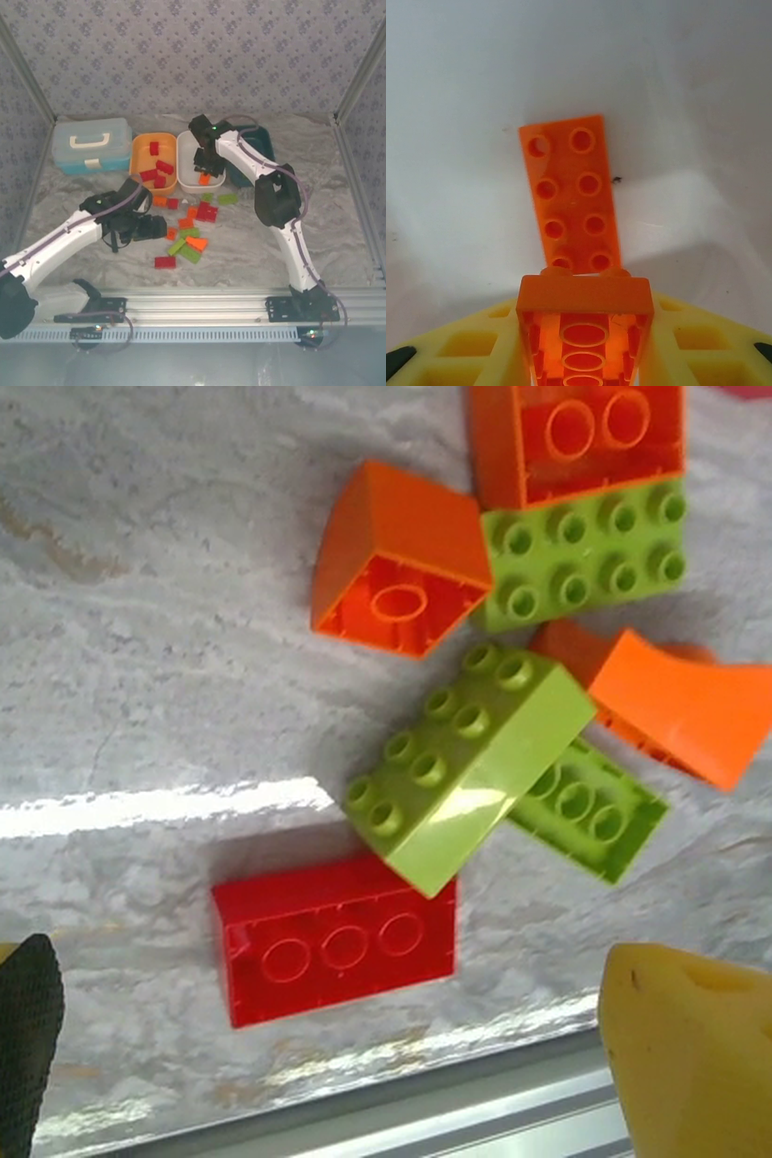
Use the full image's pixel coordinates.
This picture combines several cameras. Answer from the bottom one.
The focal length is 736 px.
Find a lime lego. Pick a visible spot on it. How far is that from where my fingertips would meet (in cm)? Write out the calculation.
Where the fingertips would meet: at (324, 986), depth ≈ 9.3 cm
Lime lego: at (470, 762), depth ≈ 17.6 cm
Ahead = object depth - fingertip depth = 17.6 - 9.3 = 8.3 cm
Right of the fingertips ≈ 3.6 cm
Down from the fingertips ≈ -2.3 cm
Straight-line distance = √(ahead² + right² + down²) = √(8.3² + 3.6² + (-2.3)²) = 9.3 cm
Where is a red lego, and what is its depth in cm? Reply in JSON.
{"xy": [336, 940], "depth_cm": 19.2}
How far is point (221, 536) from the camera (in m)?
0.173
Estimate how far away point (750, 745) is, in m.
0.204
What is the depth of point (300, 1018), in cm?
22.0
